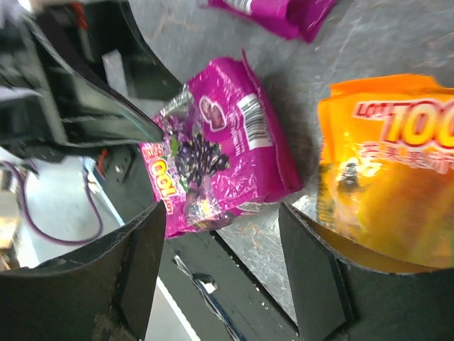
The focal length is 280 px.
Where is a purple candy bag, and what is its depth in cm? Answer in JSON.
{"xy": [221, 166], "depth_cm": 23.8}
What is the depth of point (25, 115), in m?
0.369
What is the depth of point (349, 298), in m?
0.067
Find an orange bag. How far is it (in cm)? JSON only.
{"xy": [386, 193], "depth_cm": 15.0}
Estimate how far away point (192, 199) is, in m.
0.269
